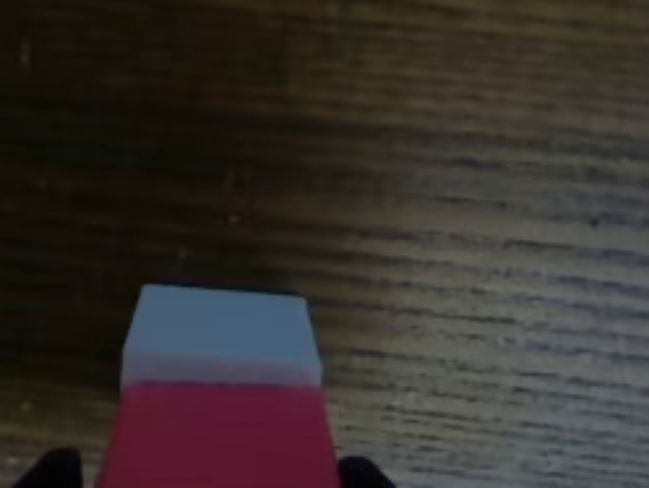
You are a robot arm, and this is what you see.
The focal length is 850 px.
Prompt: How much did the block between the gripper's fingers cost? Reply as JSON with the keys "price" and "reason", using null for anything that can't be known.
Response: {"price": null, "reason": "The photo doesn't show what the block cost."}

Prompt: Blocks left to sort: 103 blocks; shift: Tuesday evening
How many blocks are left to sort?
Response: 103 blocks

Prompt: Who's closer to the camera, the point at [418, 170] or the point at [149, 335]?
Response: The point at [149, 335]

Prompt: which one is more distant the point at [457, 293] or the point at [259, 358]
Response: The point at [457, 293]

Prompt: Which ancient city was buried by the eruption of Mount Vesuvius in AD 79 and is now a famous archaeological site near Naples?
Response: Pompeii was buried by the eruption of Mount Vesuvius in AD 79.

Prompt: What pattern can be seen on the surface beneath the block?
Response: Streaky wood grain

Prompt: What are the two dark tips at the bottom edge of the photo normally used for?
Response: They look like gripper fingers, which are used to grasp and hold objects.

